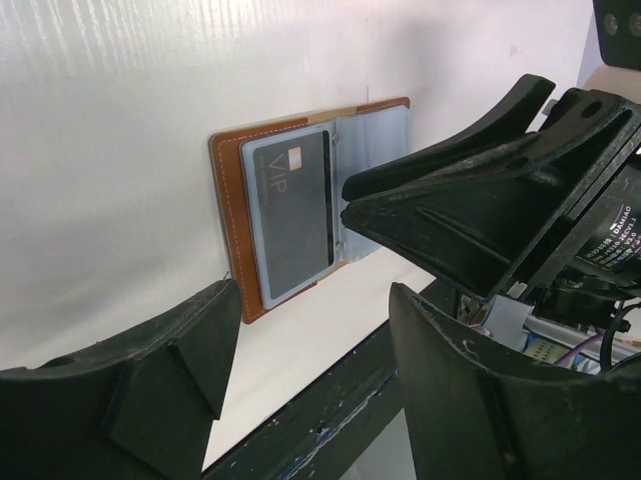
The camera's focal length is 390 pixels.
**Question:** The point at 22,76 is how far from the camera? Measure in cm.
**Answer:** Roughly 12.1 cm.

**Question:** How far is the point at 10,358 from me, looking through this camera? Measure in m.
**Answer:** Roughly 0.139 m.

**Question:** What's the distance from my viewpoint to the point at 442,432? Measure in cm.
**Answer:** Roughly 7.7 cm.

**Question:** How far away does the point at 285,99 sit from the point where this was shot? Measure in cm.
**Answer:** Roughly 19.7 cm.

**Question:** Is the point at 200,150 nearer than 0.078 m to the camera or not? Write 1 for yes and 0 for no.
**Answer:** 0

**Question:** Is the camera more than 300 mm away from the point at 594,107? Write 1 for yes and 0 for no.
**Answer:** 0

